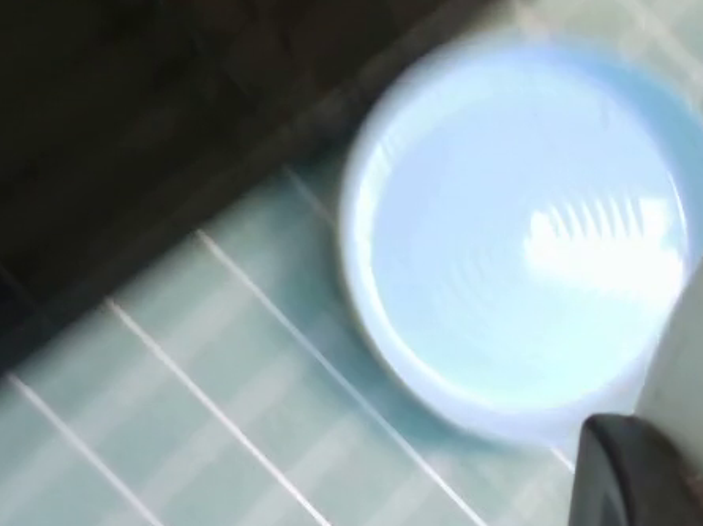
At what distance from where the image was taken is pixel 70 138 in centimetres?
42.1

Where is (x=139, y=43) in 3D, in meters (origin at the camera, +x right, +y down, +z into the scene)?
(-0.097, -0.101, 0.434)

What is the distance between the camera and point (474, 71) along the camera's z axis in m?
0.462

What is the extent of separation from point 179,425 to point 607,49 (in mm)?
286

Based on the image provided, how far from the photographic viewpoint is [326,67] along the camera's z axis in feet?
1.462

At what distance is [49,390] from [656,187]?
1.007 feet

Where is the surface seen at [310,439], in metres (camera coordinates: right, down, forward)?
(-0.019, 0.080, 0.436)

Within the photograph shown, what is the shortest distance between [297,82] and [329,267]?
0.087 meters

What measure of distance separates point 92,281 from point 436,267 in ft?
0.514

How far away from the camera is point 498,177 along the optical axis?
0.466 m

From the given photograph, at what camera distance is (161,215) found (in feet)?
1.379

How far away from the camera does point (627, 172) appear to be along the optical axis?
486 millimetres

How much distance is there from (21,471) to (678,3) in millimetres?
400

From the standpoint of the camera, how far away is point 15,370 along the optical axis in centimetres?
39.4

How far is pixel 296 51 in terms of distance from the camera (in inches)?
17.47

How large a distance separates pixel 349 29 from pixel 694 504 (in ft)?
1.259

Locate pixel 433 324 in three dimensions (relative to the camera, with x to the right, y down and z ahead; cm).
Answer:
(3.8, 2.8, 44.4)

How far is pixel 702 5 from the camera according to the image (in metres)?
0.521
